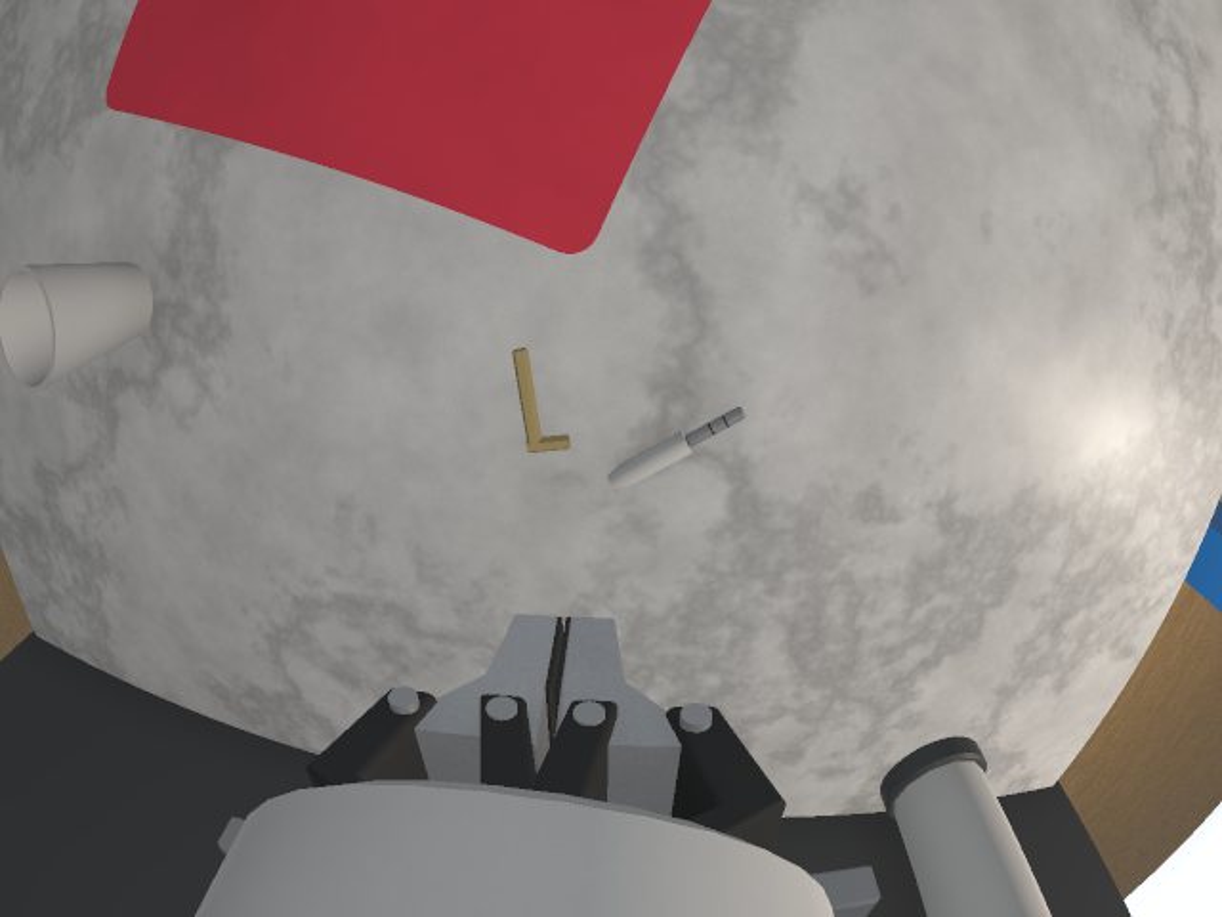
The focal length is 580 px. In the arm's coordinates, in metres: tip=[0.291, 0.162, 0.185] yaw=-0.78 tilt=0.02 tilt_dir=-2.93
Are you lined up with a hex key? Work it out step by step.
Hex key: pixel (531, 411)
Spot straight below the gripper: (607, 401)
Error right in the picture ≈ -0.035 m
Error up in the picture ≈ -0.003 m
Picture right, in the arm's axes = (cos(yaw), sin(yaw)) = (cos(-0.78), sin(-0.78)) = (0.711, -0.703)
Picture up, in the arm's axes = (-sin(yaw), cos(yaw)) = (0.703, 0.711)
Move = error right × picture right + error up × picture up = -0.035 × (0.711, -0.703) + (-0.003) × (0.703, 0.711) = (-0.027, 0.022) m
Goal = tip + move = (0.291, 0.162) + (-0.027, 0.022) = (0.264, 0.184) m
Length of the move = √((-0.027)² + 0.022²) = 0.035 m
Lined up (within 0.02 m)? 0.035 ≥ 0.02, so no
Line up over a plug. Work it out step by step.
Plug: pixel (669, 451)
Spot straight below the gripper: (607, 401)
Error right in the picture ≈ 0.029 m
Error up in the picture ≈ -0.019 m
Picture right, in the arm's axes = (cos(yaw), sin(yaw)) = (cos(-0.78), sin(-0.78)) = (0.711, -0.703)
Picture up, in the arm's axes = (-sin(yaw), cos(yaw)) = (0.703, 0.711)
Move = error right × picture right + error up × picture up = 0.029 × (0.711, -0.703) + (-0.019) × (0.703, 0.711) = (0.007, -0.034) m
Goal = tip + move = (0.291, 0.162) + (0.007, -0.034) = (0.298, 0.128) m
Length of the move = √(0.007² + (-0.034)²) = 0.035 m
Lined up before the move (within 0.02 m)? 0.035 ≥ 0.02, so no
